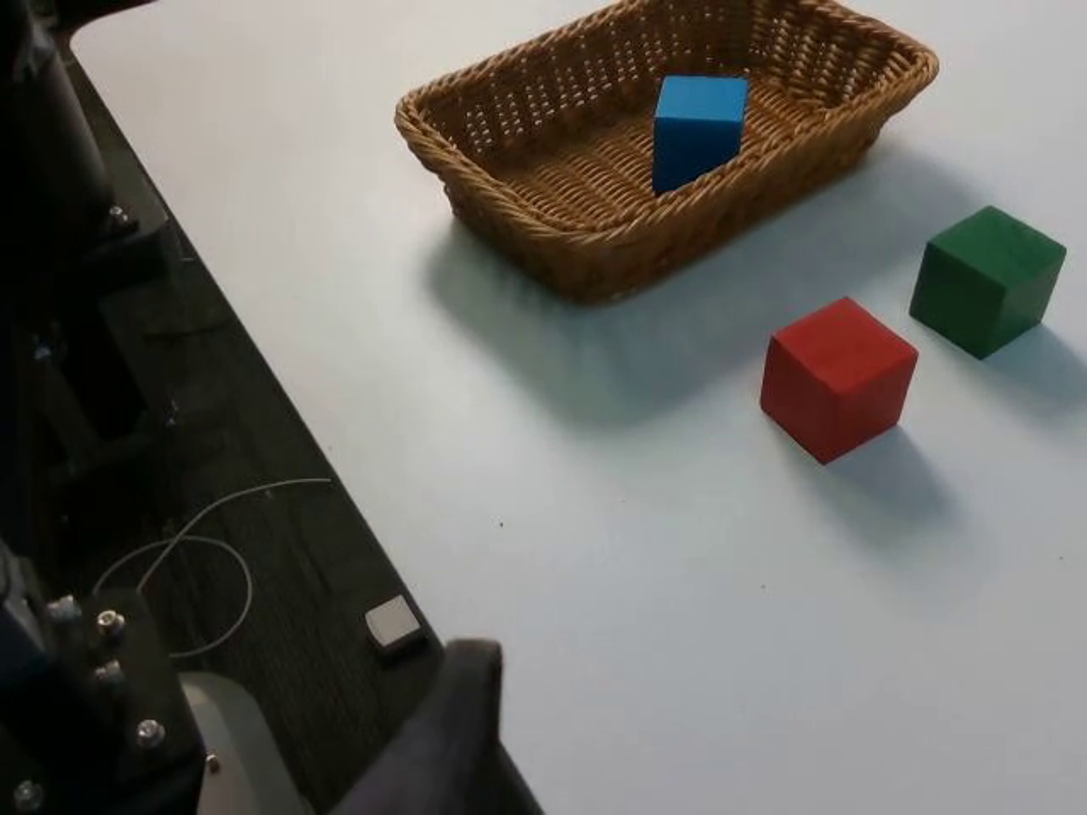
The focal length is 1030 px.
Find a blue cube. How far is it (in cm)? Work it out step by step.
Pixel: (697, 128)
Edges: (652, 133), (741, 136)
Span in pixels = √((741 - 652)² + (136 - 133)²) = 89 px
Physical span ≈ 5.0 cm
Depth = focal length × physical span / span in pixels = 1030 × 5.0 / 89 = 57.9 cm
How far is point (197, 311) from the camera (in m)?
1.732
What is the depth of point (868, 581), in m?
0.451
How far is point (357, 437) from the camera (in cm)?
52.6
